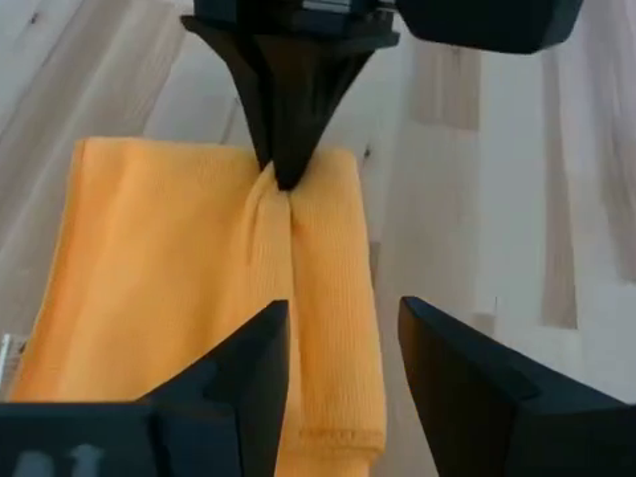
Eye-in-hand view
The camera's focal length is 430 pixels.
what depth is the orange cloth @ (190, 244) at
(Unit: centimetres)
Around 18.9cm
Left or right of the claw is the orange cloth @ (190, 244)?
Left
